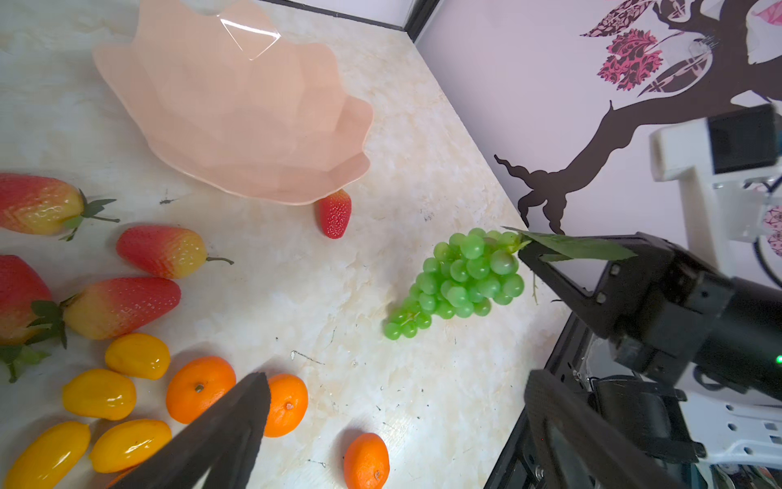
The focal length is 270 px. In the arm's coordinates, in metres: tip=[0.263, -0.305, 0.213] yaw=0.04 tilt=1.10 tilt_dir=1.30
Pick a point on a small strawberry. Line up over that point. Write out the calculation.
Small strawberry: pixel (167, 250)
Where the gripper would land: (285, 402)
Gap right in the image ≈ -0.110 m
Gap up in the image ≈ 0.095 m
Image right, in the arm's axes = (cos(yaw), sin(yaw)) = (cos(0.04), sin(0.04)) = (0.999, 0.040)
Image up, in the arm's axes = (-sin(yaw), cos(yaw)) = (-0.040, 0.999)
Move = gap right × image right + gap up × image up = -0.110 × (0.999, 0.040) + 0.095 × (-0.040, 0.999) = (-0.114, 0.091) m
New position = tip + move = (0.263, -0.305) + (-0.114, 0.091) = (0.149, -0.214) m
Length of the move = √((-0.114)² + 0.091²) = 0.146 m
Lined up before moving (within 0.02 m)? 0.146 ≥ 0.02, so no
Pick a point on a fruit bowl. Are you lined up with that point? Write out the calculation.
Fruit bowl: pixel (237, 102)
Where the gripper would land: (285, 402)
Gap right in the image ≈ -0.111 m
Gap up in the image ≈ 0.295 m
Image right, in the arm's axes = (cos(yaw), sin(yaw)) = (cos(0.04), sin(0.04)) = (0.999, 0.040)
Image up, in the arm's axes = (-sin(yaw), cos(yaw)) = (-0.040, 0.999)
Move = gap right × image right + gap up × image up = -0.111 × (0.999, 0.040) + 0.295 × (-0.040, 0.999) = (-0.123, 0.290) m
New position = tip + move = (0.263, -0.305) + (-0.123, 0.290) = (0.140, -0.015) m
Length of the move = √((-0.123)² + 0.290²) = 0.315 m
Lined up (within 0.02 m)? 0.315 ≥ 0.02, so no
